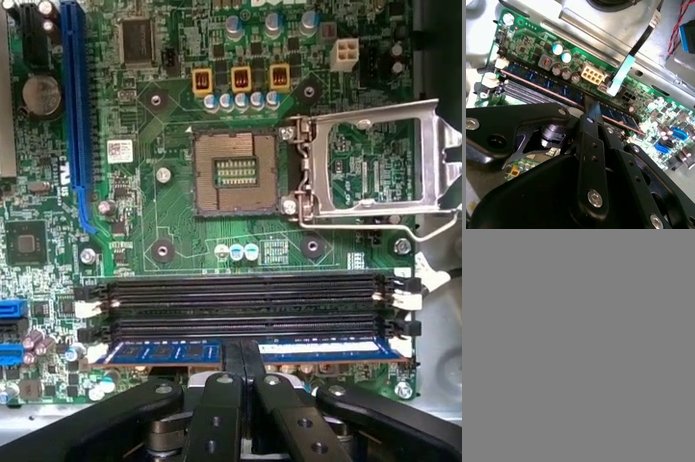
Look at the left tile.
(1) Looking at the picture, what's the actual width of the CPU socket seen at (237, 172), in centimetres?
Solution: Something like 4.1 cm.
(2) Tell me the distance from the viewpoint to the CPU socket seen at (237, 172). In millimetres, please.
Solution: The camera is 188 mm from the CPU socket seen at (237, 172).
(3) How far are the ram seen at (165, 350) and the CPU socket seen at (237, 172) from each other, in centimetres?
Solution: Estimated: 9.3 cm.
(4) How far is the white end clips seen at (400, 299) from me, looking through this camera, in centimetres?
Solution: The depth is 17.3 cm.
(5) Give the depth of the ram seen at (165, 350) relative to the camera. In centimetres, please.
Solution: 18.2 cm.
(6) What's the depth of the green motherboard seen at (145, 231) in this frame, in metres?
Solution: I'd say 0.194 m.
